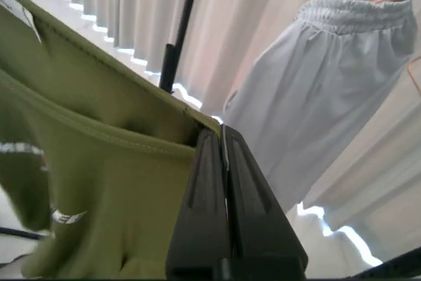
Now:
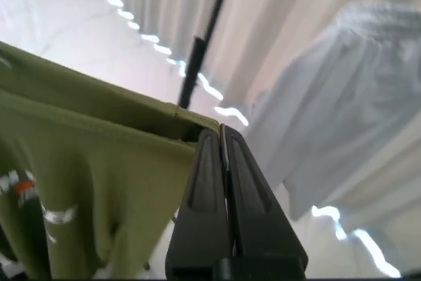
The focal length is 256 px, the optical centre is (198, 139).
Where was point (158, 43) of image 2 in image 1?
[135, 55]
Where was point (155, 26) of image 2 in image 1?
[130, 39]
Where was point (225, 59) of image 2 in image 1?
[202, 67]
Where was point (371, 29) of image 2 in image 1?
[331, 23]
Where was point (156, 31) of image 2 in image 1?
[132, 44]
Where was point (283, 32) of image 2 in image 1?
[255, 38]
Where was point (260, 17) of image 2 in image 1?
[232, 25]
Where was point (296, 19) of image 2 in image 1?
[266, 25]
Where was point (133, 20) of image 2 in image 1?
[108, 34]
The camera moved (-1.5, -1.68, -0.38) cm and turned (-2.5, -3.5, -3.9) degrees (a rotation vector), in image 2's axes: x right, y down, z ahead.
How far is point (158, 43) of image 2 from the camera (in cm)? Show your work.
Same point in image 1: (135, 55)
Lens distortion: small
Without the rotation = (135, 55) rotated by (2.5, 3.5, 3.9) degrees = (157, 40)
Shift in y = 40 - 43 = -3 px, too small to triangulate
Depth: about 190.7 cm
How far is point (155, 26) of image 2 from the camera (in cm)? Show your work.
Same point in image 1: (130, 39)
Lens distortion: small
Without the rotation = (130, 39) rotated by (2.5, 3.5, 3.9) degrees = (153, 23)
Shift in y = 23 - 26 = -3 px, too small to triangulate
Depth: about 185.6 cm
